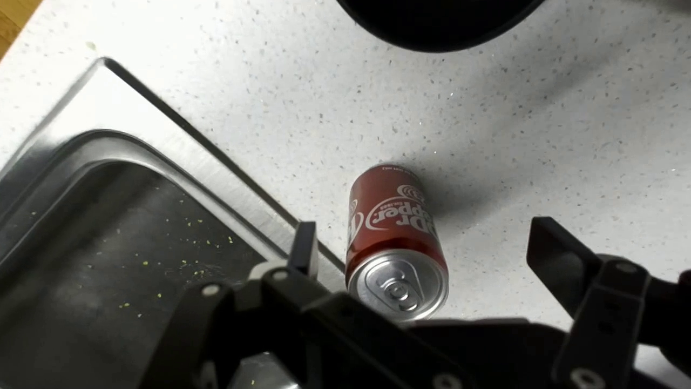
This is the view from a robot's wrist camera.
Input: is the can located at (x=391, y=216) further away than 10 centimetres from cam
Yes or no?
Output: yes
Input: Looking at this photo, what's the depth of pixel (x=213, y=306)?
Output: Somewhere near 10.1 centimetres.
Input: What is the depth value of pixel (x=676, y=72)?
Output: Roughly 25.2 centimetres from the viewpoint.
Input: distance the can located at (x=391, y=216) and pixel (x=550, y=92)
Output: ~13.7 centimetres
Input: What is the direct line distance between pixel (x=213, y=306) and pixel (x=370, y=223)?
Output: Best guess: 13.9 centimetres.
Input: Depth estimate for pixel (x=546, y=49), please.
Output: 24.8 centimetres or so.
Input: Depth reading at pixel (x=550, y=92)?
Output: Roughly 26.0 centimetres.
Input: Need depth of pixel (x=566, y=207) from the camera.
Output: Roughly 30.3 centimetres.
